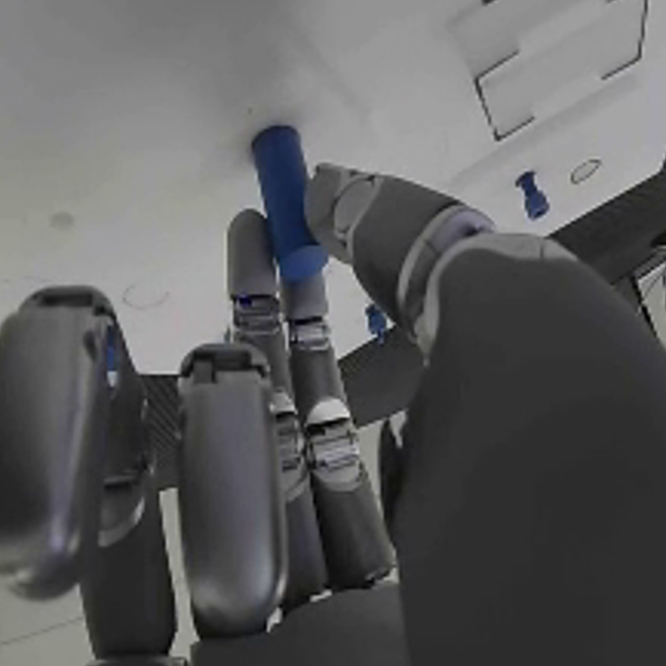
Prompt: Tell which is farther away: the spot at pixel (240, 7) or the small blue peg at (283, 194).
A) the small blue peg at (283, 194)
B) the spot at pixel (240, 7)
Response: A

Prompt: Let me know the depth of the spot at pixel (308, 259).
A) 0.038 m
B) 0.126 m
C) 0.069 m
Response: B

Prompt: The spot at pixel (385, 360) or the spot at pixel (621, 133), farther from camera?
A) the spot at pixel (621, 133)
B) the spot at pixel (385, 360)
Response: B

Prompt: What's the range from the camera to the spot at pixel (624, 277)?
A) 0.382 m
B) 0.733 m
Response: B

